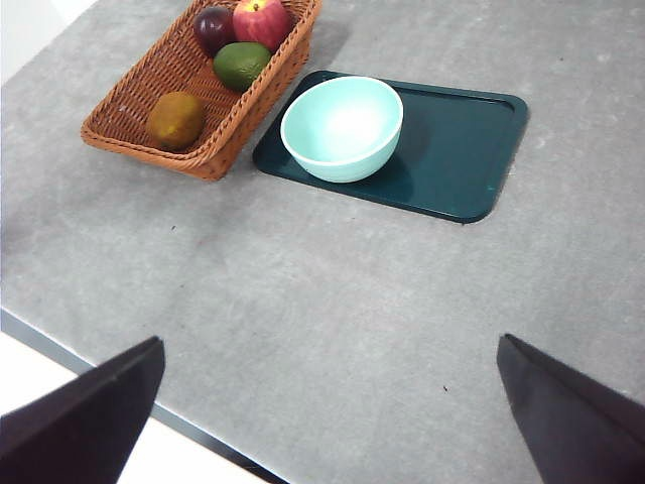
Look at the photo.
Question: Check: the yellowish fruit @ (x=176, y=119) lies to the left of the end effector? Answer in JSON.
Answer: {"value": true}

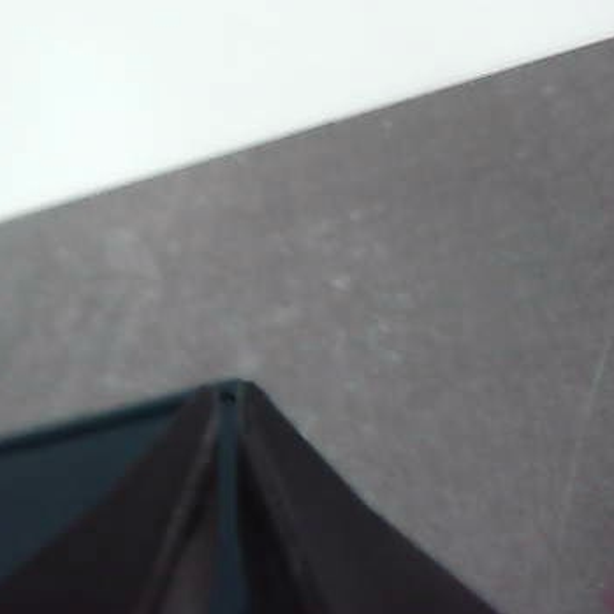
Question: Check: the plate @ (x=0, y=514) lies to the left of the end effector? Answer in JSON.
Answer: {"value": true}

